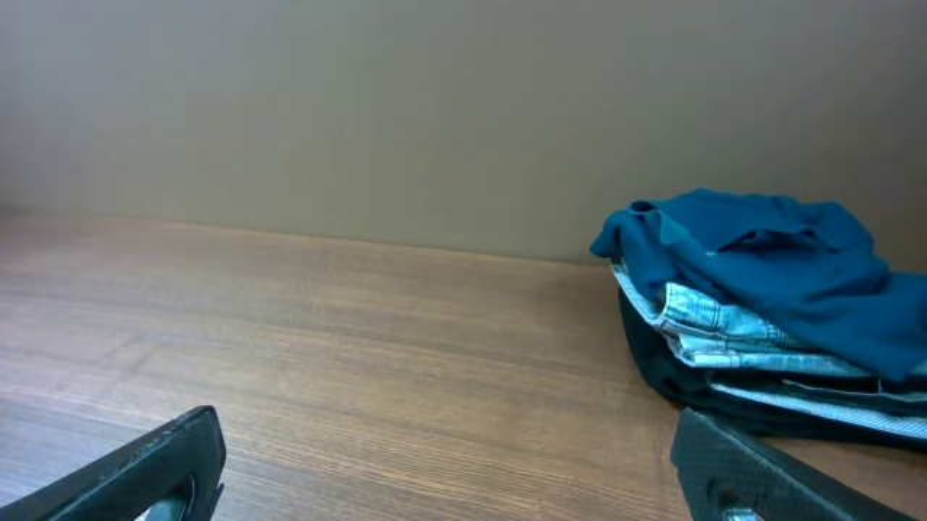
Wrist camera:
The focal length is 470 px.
The gap between the jaw tips and the blue cloth near x=771, y=253 is about 41 cm.
